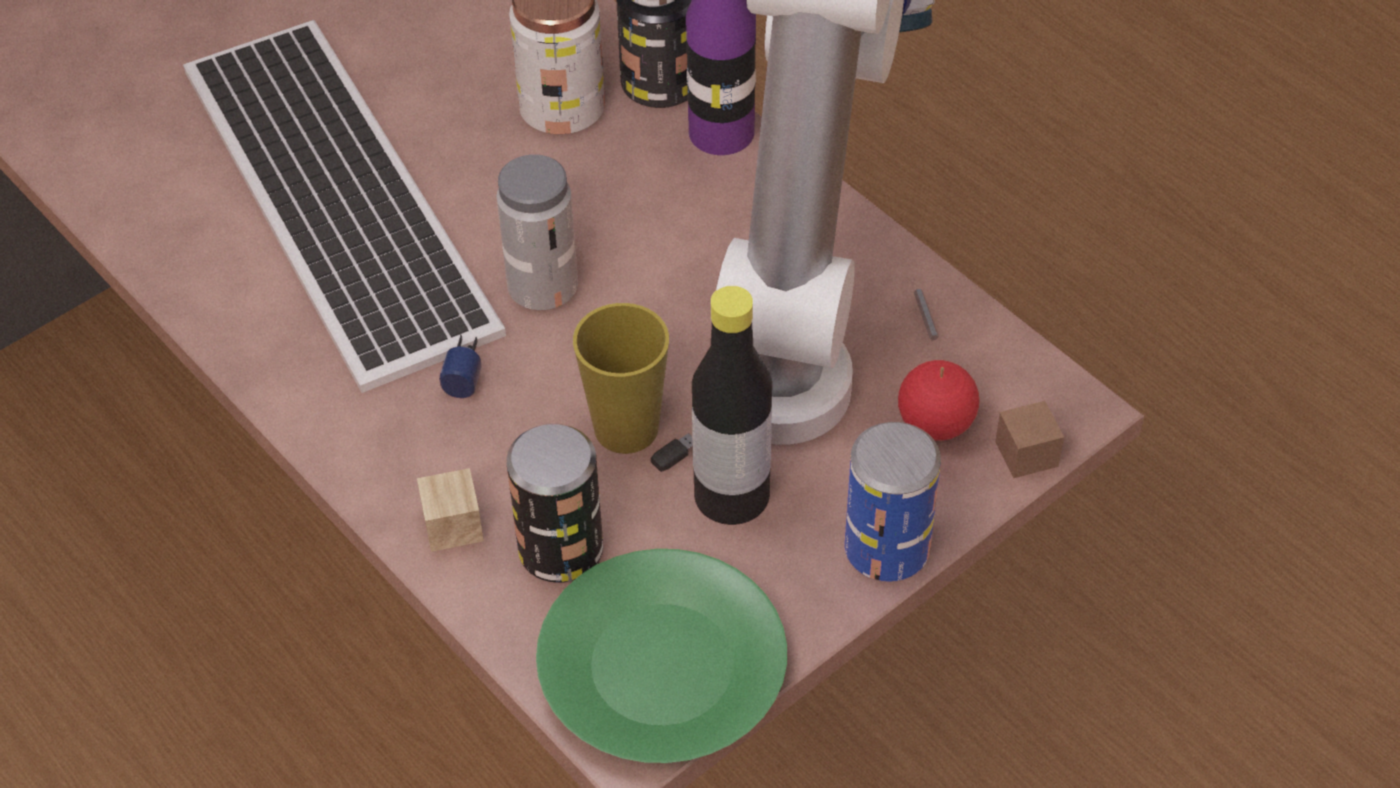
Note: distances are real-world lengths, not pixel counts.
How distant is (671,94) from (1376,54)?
1.515 meters

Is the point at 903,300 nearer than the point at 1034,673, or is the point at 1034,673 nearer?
the point at 903,300

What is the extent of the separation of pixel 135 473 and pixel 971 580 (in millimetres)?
1019

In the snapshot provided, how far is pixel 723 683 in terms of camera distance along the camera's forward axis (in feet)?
5.325

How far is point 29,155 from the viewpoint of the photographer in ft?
6.504

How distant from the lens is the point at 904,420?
1.752m

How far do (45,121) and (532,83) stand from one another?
1.495ft

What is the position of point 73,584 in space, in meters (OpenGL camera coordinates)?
(-0.735, -0.224, -2.580)

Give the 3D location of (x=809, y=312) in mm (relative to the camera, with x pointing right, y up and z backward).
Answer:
(83, 62, -1668)

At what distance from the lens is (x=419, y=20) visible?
2.090 m

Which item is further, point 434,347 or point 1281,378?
point 1281,378

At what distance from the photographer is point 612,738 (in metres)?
1.583

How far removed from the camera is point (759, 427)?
5.361 feet

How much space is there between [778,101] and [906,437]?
0.864ft

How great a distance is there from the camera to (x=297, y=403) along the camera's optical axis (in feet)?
5.902

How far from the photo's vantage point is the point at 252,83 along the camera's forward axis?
2.018 metres

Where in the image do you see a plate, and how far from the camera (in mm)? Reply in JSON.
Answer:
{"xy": [661, 655], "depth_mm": 1639}

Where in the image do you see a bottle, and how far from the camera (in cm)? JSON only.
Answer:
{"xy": [731, 416], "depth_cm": 161.1}
